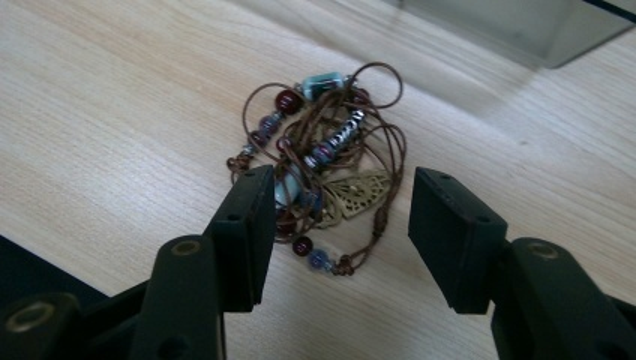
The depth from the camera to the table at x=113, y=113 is 13.8 centimetres.
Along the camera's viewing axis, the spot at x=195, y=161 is 13.5 centimetres out.
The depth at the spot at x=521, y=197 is 12.5 centimetres.
